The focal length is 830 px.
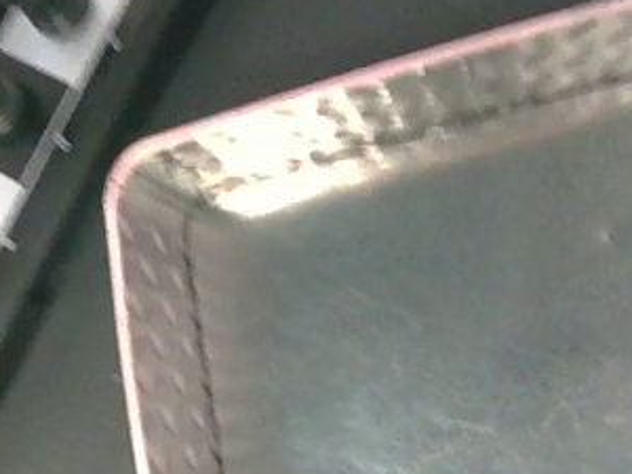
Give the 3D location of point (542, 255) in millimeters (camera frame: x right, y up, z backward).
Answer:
(53, -5, -201)

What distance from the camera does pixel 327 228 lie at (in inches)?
8.45

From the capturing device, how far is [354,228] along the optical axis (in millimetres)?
213

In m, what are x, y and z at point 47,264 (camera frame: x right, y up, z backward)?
(-0.075, -0.008, -0.224)

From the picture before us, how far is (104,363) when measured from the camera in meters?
0.227

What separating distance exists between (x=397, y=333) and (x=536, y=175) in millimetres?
51

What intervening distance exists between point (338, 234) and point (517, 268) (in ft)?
0.146

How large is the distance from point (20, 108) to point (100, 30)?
31 mm

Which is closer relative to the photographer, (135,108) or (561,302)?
(561,302)

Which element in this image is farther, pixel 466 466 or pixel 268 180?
pixel 268 180

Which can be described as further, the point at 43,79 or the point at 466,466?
the point at 43,79

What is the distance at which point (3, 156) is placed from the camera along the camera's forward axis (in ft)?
0.747

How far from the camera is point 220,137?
0.184 metres

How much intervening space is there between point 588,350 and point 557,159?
4.6cm

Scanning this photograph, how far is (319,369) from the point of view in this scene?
209 millimetres

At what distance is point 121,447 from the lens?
0.724 ft

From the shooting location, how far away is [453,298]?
204mm

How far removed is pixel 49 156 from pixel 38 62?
0.029 meters

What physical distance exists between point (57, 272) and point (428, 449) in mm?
112

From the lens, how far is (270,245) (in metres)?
0.217

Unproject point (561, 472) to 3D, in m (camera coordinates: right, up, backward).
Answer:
(0.056, -0.054, -0.191)
